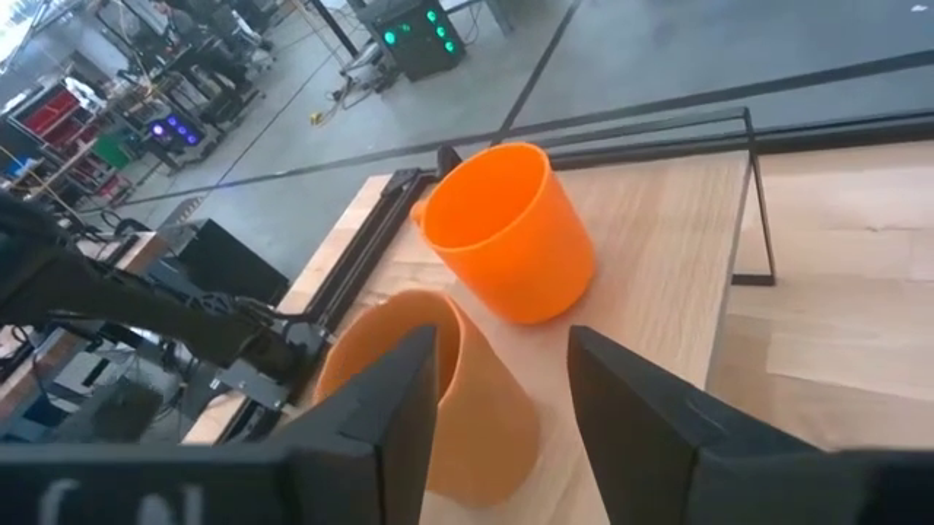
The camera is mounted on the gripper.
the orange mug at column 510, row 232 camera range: 0.256 m
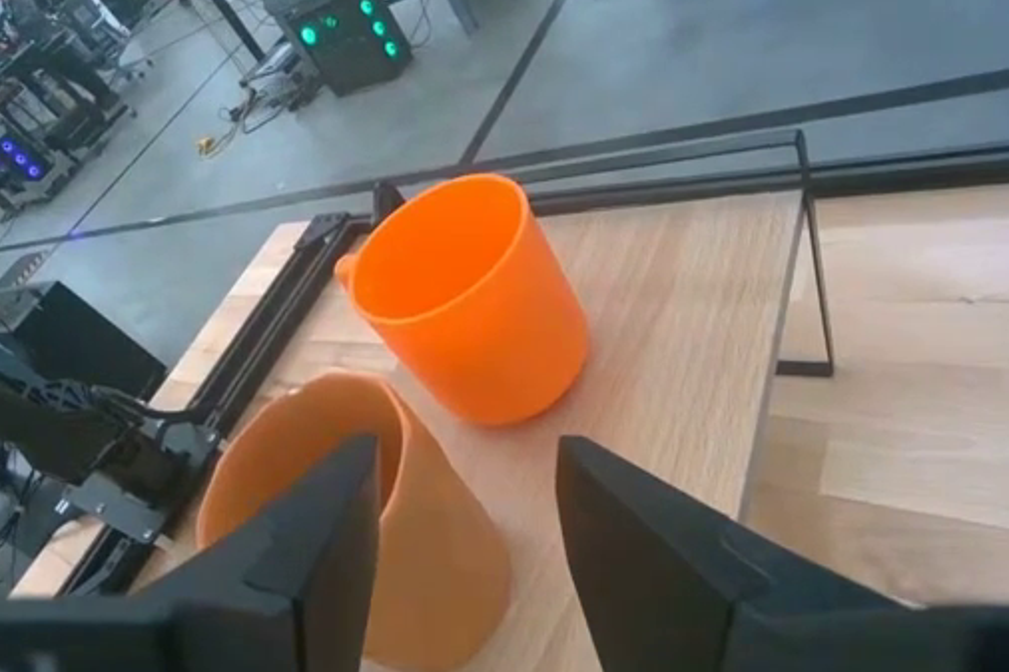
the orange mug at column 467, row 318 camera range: 0.257 m
